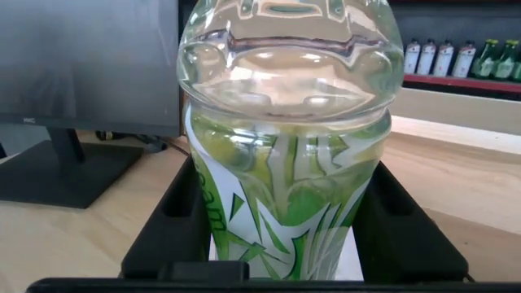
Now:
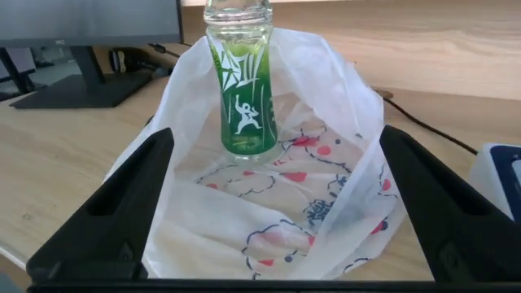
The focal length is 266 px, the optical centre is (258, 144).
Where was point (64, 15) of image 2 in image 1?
[38, 88]
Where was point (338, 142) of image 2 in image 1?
out of view
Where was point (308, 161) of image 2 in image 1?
out of view
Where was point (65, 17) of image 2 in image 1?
[39, 91]
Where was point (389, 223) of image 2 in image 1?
out of view
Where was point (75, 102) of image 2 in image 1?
[37, 194]
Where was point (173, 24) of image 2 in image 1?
[172, 115]
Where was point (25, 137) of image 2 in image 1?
out of view
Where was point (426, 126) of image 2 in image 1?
out of view
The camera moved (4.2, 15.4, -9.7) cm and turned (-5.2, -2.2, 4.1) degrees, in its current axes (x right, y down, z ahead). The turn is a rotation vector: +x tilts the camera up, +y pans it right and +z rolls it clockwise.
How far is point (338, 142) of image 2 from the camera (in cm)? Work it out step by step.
Same point in image 1: out of view, so can't triangulate
Estimated depth ≈ 34.5 cm
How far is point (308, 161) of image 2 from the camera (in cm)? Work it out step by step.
Same point in image 1: out of view, so can't triangulate
Estimated depth ≈ 32.6 cm
